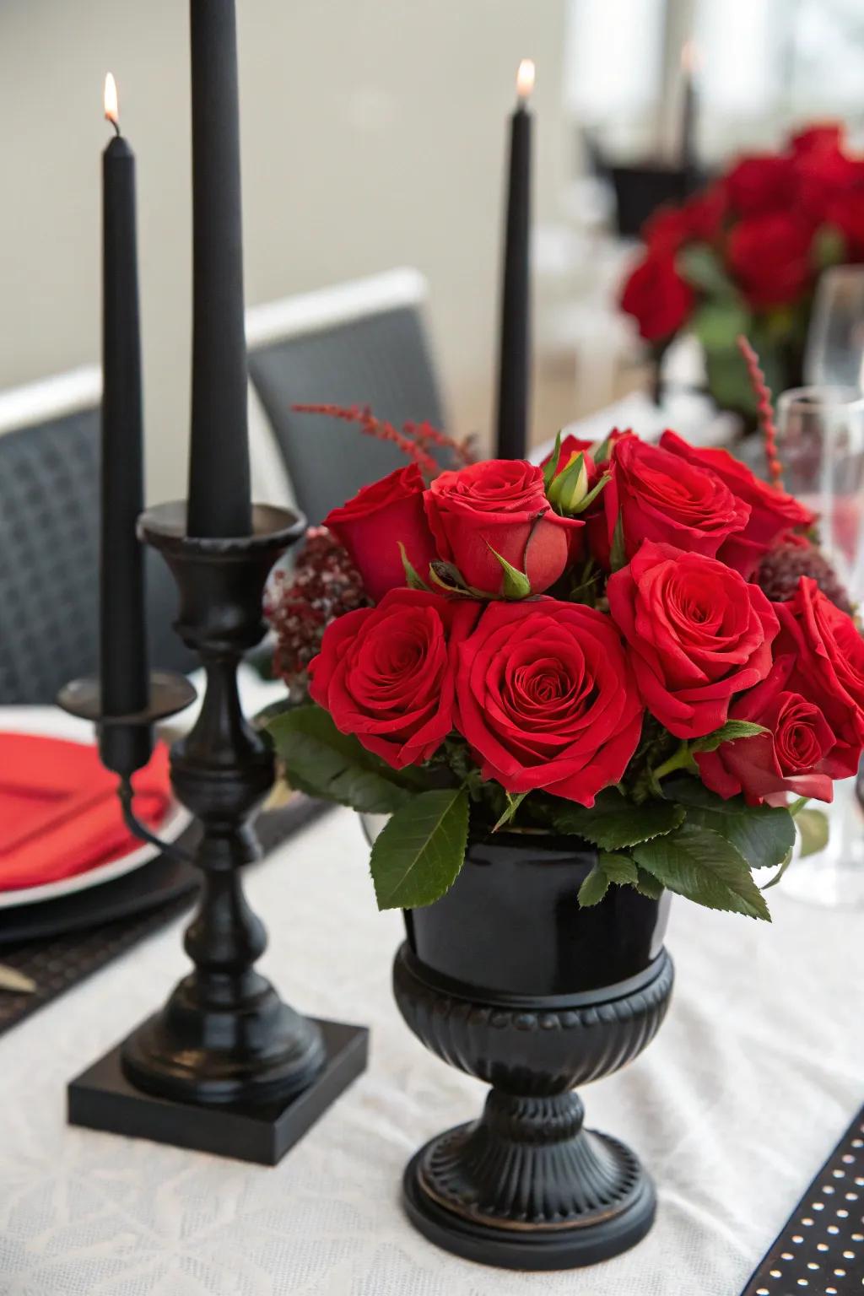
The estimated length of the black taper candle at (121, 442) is 242 mm.
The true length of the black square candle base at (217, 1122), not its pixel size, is 107 mm.
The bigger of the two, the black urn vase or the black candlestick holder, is the black candlestick holder.
